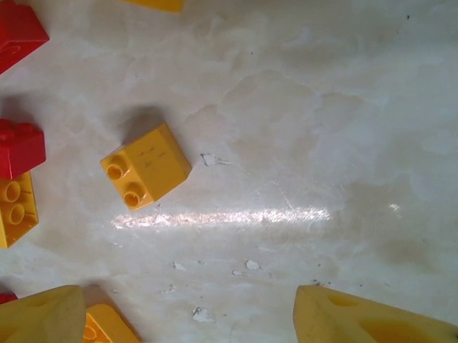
(1) Which direction, right or left, in the image should the yellow brick seen at x=2, y=204 be carried to place it onto the orange-yellow brick seen at x=150, y=166?
Solution: right
(2) If an outpainting tool extended the scene outward past the yellow brick seen at x=2, y=204, away from the orange-yellow brick seen at x=150, y=166, which border would grow, right or left?
Solution: left
